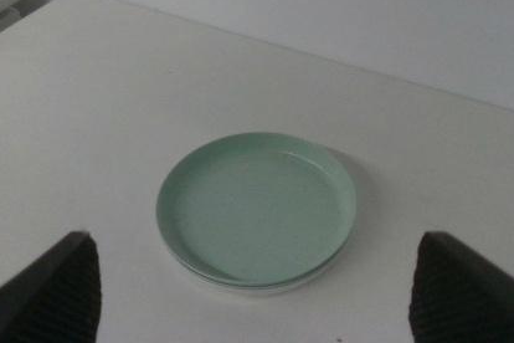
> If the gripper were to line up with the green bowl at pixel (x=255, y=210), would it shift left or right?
Right
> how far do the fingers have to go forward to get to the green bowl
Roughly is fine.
15in
